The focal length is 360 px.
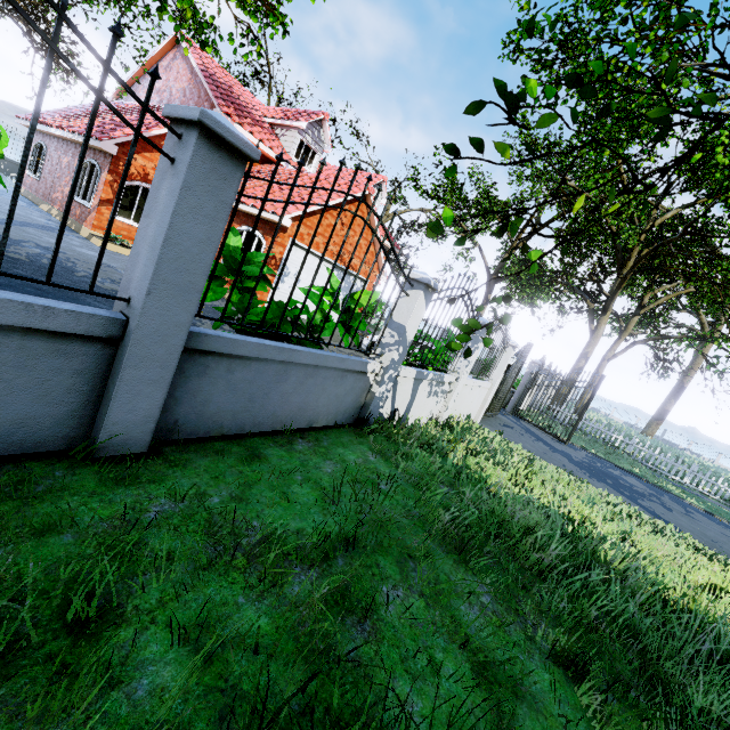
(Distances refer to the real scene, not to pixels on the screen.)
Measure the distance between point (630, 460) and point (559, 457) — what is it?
8147mm

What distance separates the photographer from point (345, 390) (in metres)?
4.70

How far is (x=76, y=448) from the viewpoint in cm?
237

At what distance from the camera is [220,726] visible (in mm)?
1282

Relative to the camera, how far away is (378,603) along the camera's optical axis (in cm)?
217

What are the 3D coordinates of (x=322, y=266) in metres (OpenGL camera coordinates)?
(-1.67, 3.86, -14.27)

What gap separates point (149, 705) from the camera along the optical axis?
4.38ft

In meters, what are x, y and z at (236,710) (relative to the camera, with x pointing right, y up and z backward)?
(-0.50, -1.35, -1.43)

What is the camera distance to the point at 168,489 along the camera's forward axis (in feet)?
7.89

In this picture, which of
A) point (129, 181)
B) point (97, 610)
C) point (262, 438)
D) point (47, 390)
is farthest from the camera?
point (129, 181)

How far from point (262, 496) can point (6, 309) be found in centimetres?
189

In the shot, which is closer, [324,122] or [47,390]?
[47,390]

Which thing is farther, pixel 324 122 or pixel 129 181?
pixel 324 122

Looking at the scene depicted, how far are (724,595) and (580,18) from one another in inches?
804

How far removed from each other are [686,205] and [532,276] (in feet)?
28.2

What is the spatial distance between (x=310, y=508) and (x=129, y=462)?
1294 millimetres

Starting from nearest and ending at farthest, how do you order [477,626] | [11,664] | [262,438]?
[11,664] → [477,626] → [262,438]

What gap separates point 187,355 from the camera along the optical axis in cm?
277

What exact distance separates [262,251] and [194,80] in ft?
32.8

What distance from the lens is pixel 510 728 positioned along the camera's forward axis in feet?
6.00

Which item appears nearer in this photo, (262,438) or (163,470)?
(163,470)

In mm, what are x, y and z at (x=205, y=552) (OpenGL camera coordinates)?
(-903, -1064, -2070)

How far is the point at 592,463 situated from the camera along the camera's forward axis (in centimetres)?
1250
